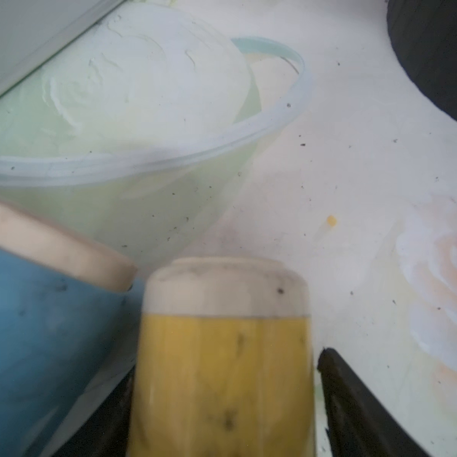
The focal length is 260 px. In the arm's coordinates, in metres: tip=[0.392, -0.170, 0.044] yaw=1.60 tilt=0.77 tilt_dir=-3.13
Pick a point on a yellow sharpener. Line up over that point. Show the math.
Yellow sharpener: at (225, 415)
Where the gripper would land: (243, 366)
Offset right in the picture ~ -0.003 m
Offset up in the picture ~ 0.001 m
Picture right, in the arm's axes = (cos(yaw), sin(yaw)) = (cos(1.60), sin(1.60)) = (-0.029, 1.000)
Picture up, in the arm's axes = (-sin(yaw), cos(yaw)) = (-1.000, -0.029)
Move = offset right * picture right + offset up * picture up = -0.003 * (-0.029, 1.000) + 0.001 * (-1.000, -0.029) = (-0.001, -0.003) m
Target = tip + move = (0.392, -0.170) + (-0.001, -0.003) = (0.391, -0.173) m
Distance to move = sqrt((-0.001)**2 + (-0.003)**2) = 0.003 m
Lined up before the move (within 0.02 m)? 0.003 < 0.02, so yes
